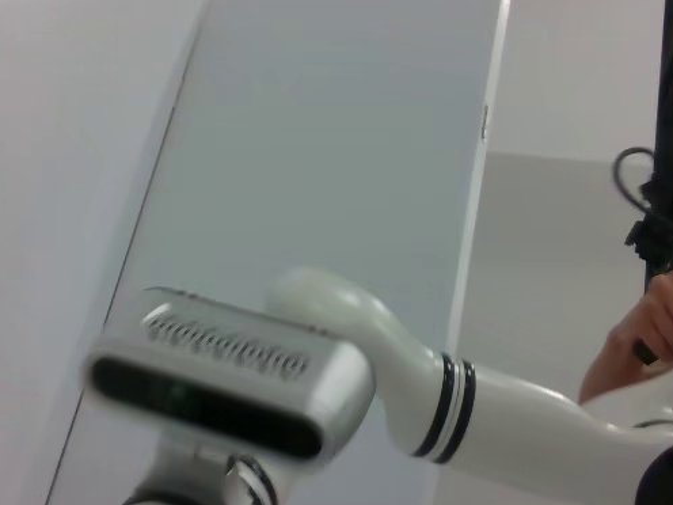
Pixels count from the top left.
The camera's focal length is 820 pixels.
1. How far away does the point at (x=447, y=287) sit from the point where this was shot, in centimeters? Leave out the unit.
86.1
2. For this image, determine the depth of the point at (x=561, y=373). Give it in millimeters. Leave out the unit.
1807
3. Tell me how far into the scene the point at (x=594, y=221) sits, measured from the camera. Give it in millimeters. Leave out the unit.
1959
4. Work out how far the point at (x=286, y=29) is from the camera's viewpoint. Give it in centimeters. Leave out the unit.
104.8
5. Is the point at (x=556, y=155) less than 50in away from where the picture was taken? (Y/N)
N.
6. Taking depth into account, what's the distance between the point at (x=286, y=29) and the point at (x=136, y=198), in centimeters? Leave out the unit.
29.9
